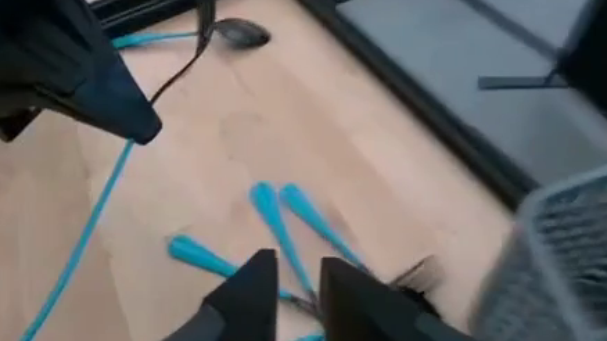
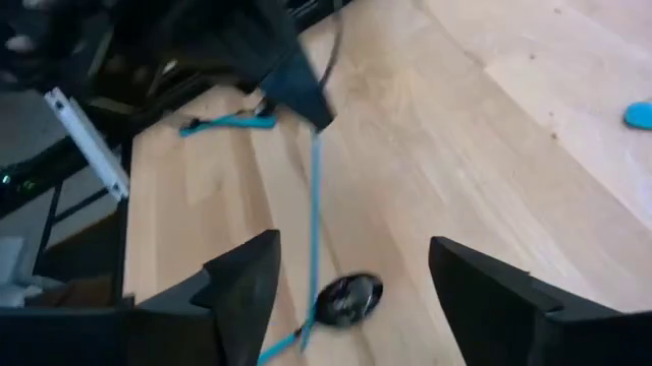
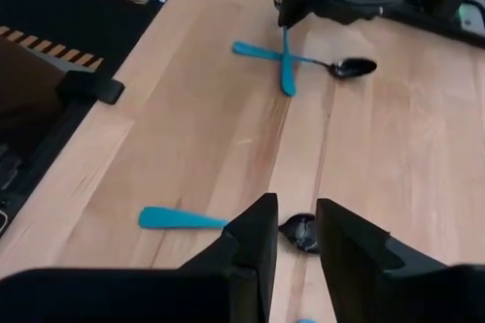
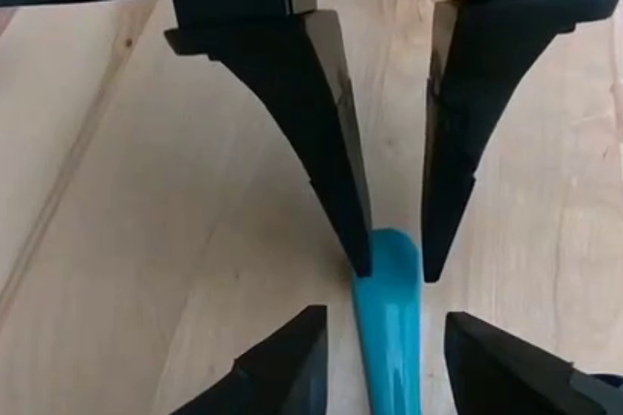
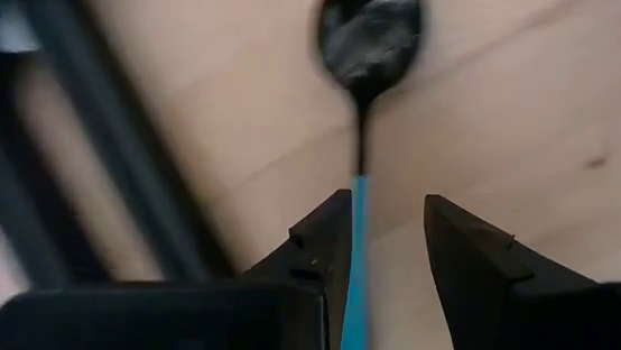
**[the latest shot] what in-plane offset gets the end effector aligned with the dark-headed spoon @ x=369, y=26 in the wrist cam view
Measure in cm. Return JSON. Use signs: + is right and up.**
{"right_cm": -0.8, "up_cm": 5.3}

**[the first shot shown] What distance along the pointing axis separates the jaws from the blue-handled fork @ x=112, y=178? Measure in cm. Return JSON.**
{"answer_cm": 30.2}

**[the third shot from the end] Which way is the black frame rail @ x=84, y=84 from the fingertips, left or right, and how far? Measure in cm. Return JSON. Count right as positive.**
{"right_cm": -19.4}

